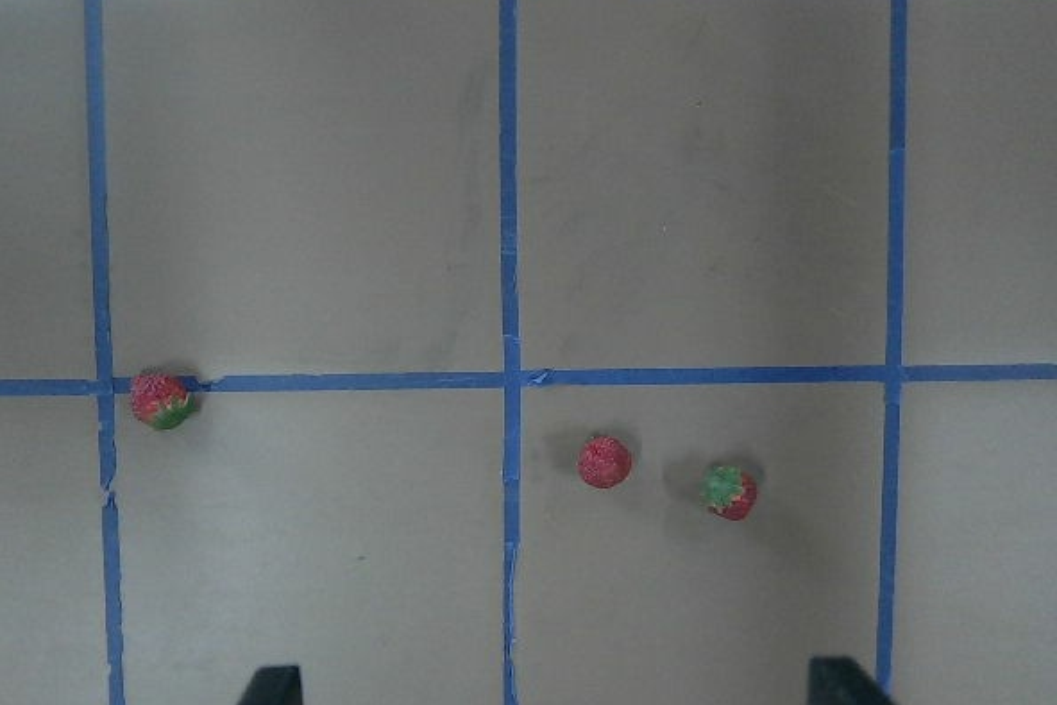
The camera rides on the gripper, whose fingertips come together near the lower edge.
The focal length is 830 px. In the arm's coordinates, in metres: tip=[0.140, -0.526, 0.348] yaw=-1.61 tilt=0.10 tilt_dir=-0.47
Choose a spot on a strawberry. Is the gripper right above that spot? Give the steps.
Strawberry: at (160, 398)
Where the gripper would land: (489, 471)
Offset right in the image ≈ -0.187 m
Offset up in the image ≈ 0.051 m
Image right, in the arm's axes = (cos(yaw), sin(yaw)) = (cos(-1.61), sin(-1.61)) = (-0.039, -0.999)
Image up, in the arm's axes = (-sin(yaw), cos(yaw)) = (0.999, -0.039)
Move = offset right × image right + offset up × image up = -0.187 × (-0.039, -0.999) + 0.051 × (0.999, -0.039) = (0.058, 0.185) m
New position = tip + move = (0.140, -0.526) + (0.058, 0.185) = (0.198, -0.341) m
Distance to move = √(0.058² + 0.185²) = 0.194 m
Lined up (within 0.02 m)? 0.194 ≥ 0.02, so no
